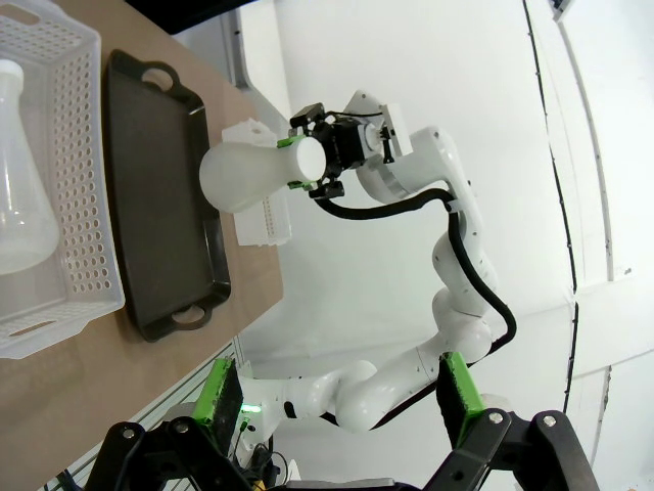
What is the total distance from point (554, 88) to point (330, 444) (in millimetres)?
2246

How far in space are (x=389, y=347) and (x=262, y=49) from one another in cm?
153.2

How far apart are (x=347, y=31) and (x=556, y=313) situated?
173.2cm

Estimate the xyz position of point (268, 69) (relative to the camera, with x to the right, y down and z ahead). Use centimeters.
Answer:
(-21.4, -66.4, 124.0)

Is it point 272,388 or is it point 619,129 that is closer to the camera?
point 272,388

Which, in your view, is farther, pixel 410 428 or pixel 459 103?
pixel 410 428

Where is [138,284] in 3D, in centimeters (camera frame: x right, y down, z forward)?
(-24.5, 4.5, 44.0)

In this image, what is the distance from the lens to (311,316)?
189.1 cm

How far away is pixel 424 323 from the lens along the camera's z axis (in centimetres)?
184.0

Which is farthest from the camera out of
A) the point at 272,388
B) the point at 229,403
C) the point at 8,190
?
the point at 272,388

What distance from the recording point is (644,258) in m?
1.525

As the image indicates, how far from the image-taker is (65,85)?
11.27 inches

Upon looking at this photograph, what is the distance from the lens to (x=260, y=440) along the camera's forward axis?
0.977m

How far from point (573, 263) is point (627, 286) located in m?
0.438

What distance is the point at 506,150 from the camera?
1.561 metres

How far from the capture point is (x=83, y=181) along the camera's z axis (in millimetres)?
298

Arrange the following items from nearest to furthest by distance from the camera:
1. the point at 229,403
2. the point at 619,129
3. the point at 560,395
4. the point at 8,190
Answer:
the point at 229,403 < the point at 8,190 < the point at 619,129 < the point at 560,395

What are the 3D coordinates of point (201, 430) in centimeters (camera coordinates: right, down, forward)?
(-3.7, 5.3, 9.6)

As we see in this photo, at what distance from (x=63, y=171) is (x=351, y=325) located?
1709mm

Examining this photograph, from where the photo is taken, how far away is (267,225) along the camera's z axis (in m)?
0.885

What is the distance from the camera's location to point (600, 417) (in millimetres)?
1706

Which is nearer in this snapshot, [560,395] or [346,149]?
[346,149]

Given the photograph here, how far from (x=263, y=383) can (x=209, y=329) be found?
1.544 ft
